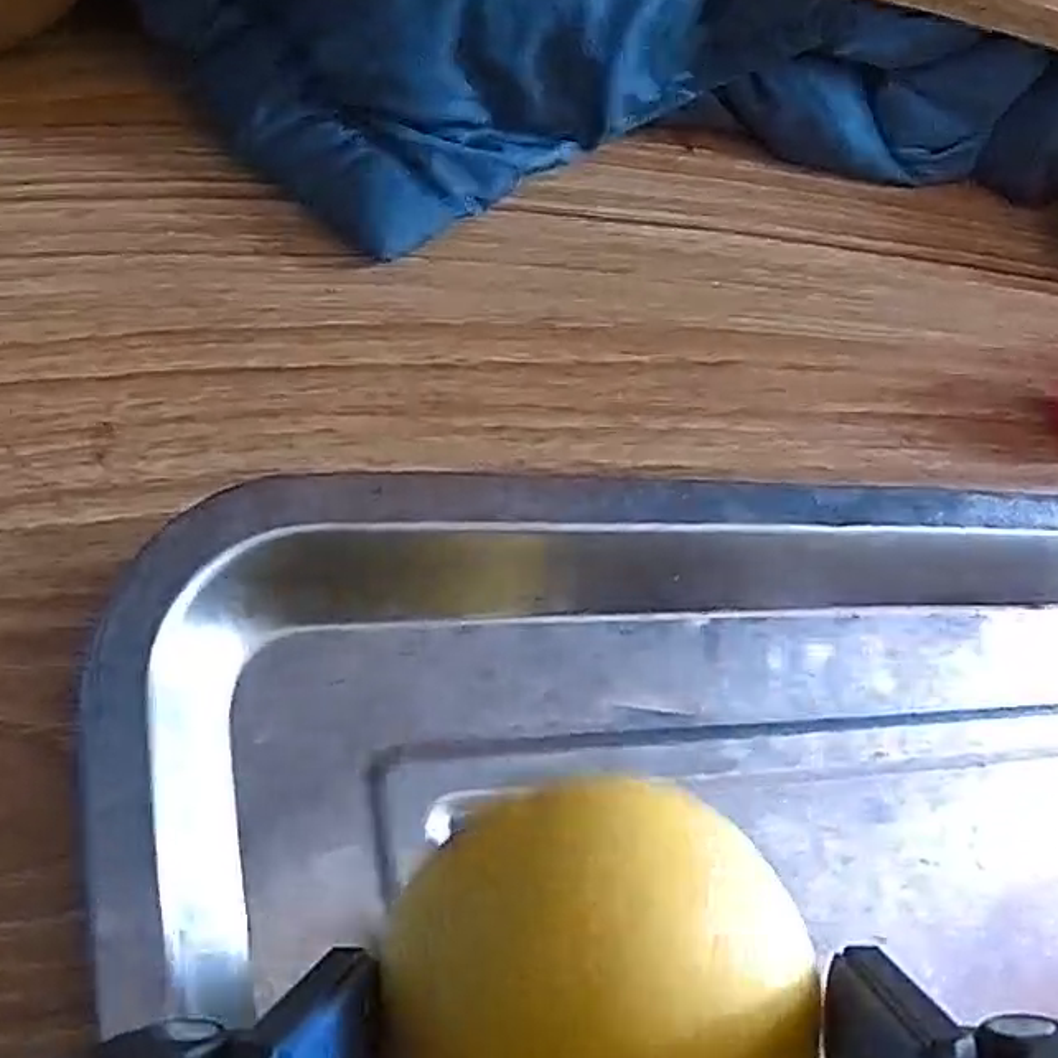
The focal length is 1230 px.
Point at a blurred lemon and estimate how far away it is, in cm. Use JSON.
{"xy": [605, 979], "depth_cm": 12.5}
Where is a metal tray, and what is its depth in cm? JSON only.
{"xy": [168, 594], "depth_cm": 17.4}
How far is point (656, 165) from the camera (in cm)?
26.7
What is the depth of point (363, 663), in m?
0.194
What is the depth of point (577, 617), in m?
0.209
